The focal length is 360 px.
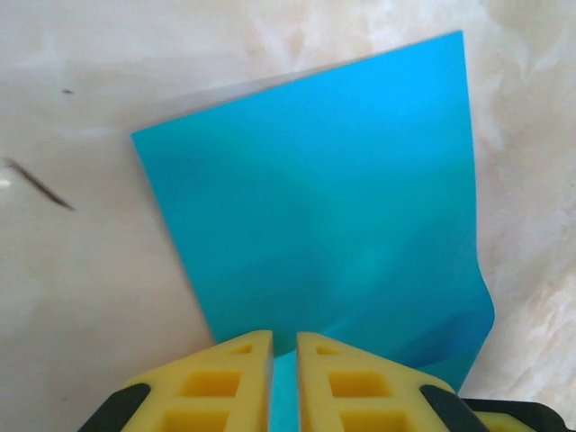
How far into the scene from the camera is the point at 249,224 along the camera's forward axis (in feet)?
0.270

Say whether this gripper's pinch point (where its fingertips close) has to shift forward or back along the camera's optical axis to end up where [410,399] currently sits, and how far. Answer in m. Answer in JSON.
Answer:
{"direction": "back", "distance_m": 0.034}

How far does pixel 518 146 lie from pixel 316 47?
0.289 feet

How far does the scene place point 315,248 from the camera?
0.093 meters

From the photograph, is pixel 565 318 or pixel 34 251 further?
pixel 565 318

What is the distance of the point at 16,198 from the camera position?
62 mm

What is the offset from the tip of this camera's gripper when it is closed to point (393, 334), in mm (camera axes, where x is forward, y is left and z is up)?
(21, -36, -3)

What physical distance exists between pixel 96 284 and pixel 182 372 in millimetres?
25

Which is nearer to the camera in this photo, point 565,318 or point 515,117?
point 515,117

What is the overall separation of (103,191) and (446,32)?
0.097m

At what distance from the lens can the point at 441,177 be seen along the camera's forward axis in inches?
4.28

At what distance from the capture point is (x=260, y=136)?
0.079m

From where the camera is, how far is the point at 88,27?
0.199 ft

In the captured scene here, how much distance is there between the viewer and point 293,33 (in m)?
0.078

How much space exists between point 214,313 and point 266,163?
38 millimetres

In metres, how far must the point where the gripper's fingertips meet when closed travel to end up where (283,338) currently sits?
0.002

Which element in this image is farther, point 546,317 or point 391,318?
point 546,317

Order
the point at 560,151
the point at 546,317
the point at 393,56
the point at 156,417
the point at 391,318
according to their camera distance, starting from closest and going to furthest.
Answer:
the point at 156,417, the point at 393,56, the point at 391,318, the point at 560,151, the point at 546,317

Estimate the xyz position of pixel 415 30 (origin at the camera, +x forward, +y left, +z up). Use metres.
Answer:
(0.092, -0.035, 0.050)

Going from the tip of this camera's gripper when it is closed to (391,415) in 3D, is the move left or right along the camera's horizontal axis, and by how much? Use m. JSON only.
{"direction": "right", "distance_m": 0.018}

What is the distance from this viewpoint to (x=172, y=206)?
0.074 m

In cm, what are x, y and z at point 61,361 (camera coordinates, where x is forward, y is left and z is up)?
(7.1, 4.5, -2.9)

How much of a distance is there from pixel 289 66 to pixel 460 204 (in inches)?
2.92

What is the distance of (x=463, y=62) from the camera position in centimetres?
10.3

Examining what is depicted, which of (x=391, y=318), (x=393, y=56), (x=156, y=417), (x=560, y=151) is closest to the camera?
(x=156, y=417)

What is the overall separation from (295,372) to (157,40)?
0.088m

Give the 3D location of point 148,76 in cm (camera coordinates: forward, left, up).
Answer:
(6.7, 2.5, 2.7)
